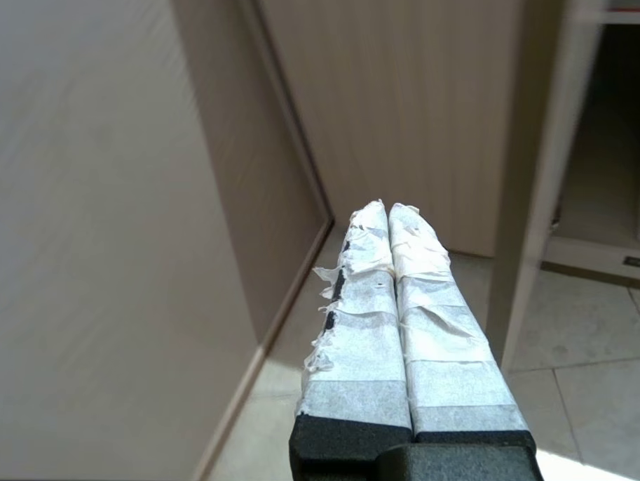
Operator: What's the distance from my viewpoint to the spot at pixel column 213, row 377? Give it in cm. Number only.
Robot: 81.4
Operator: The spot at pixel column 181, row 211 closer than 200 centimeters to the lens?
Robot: yes
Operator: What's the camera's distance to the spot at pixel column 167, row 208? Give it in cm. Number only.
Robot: 64.1
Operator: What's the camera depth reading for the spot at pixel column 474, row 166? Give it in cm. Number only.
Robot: 72.9
